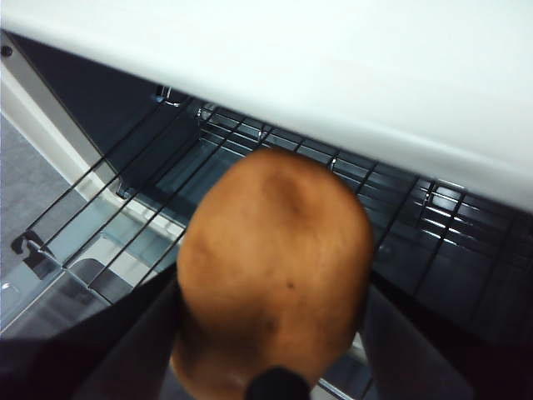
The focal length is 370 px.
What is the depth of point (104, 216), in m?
0.288
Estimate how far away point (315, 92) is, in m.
0.068
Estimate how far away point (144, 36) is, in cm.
9.3
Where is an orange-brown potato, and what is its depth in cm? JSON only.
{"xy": [275, 257], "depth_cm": 9.5}
